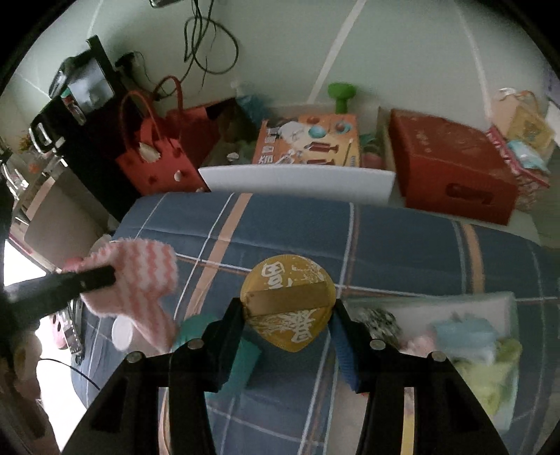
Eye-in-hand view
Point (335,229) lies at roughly 13.1 inches from the camera.
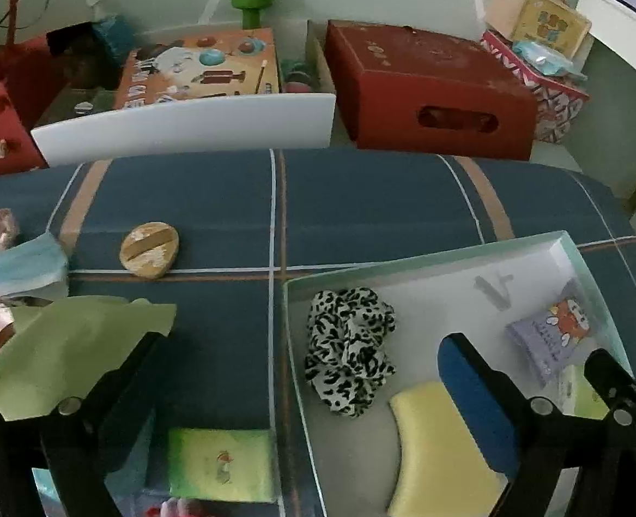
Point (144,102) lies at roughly 14.2 inches from the camera.
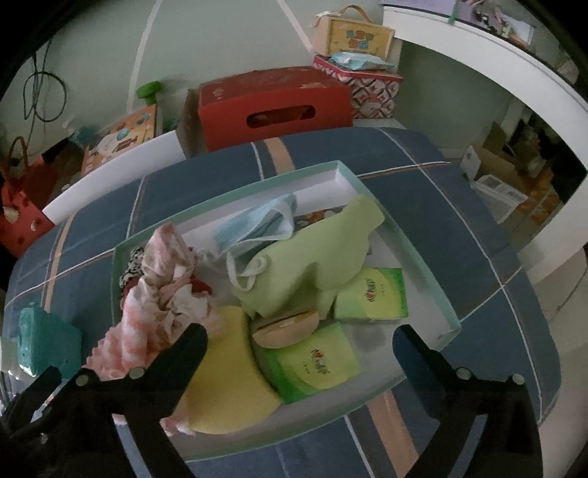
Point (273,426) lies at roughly 5.8 inches from the camera.
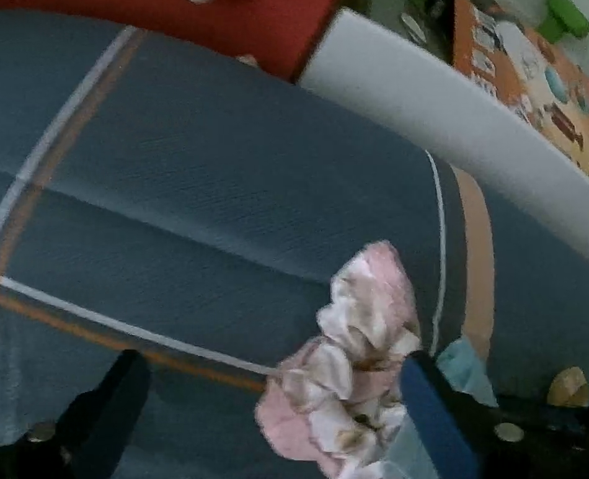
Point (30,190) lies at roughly 4.9 inches from the camera.
